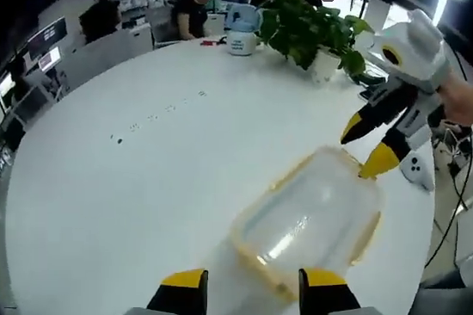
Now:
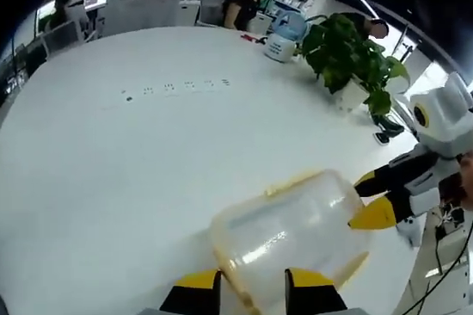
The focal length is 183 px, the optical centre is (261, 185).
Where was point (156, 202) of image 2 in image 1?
[176, 223]
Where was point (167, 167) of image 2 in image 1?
[175, 189]
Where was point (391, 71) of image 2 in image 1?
[354, 30]
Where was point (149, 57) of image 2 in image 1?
[122, 94]
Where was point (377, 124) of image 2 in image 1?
[359, 83]
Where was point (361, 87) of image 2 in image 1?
[331, 54]
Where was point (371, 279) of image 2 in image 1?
[394, 233]
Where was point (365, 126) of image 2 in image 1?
[346, 89]
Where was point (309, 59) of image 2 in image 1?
[272, 44]
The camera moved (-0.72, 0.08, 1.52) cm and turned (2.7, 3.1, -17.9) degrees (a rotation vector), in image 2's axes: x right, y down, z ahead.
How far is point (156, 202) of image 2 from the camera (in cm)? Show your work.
Same point in image 1: (176, 223)
Lens distortion: too large to triangulate
Estimated depth ≈ 18.3 cm
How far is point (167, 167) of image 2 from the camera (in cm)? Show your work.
Same point in image 1: (175, 189)
Lens distortion: too large to triangulate
Estimated depth ≈ 20.9 cm
